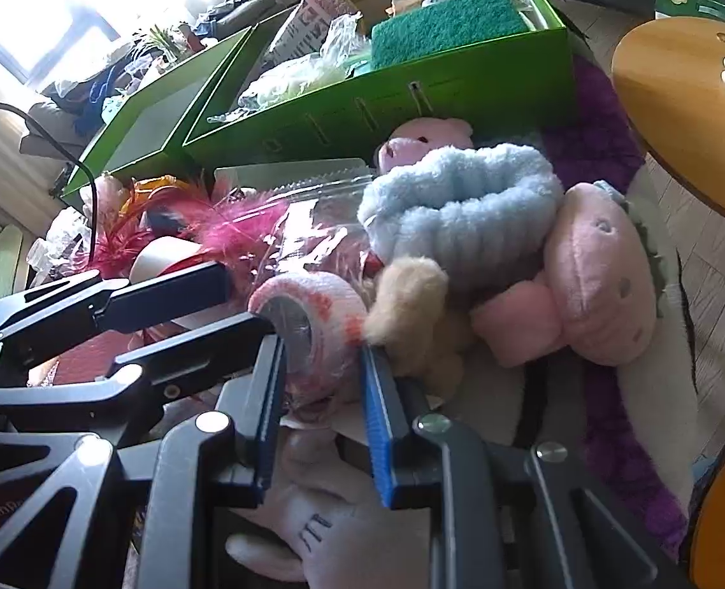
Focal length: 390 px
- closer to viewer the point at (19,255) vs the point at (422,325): the point at (422,325)
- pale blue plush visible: yes
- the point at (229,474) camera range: 3 inches
